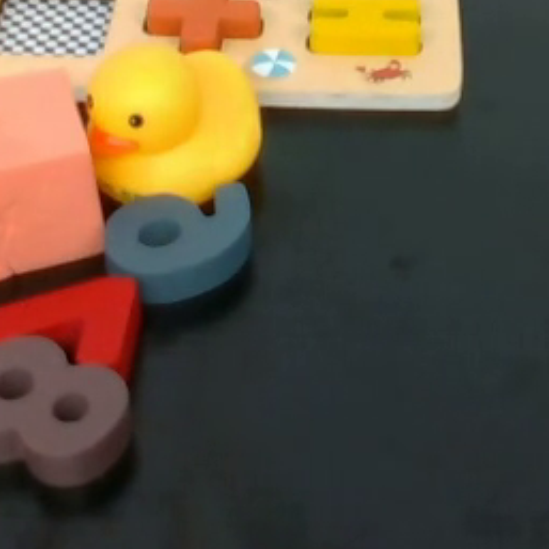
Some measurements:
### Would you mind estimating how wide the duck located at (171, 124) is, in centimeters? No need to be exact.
I'd estimate 4 centimeters.

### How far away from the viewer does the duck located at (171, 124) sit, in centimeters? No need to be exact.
The duck located at (171, 124) sits about 30 centimeters away.

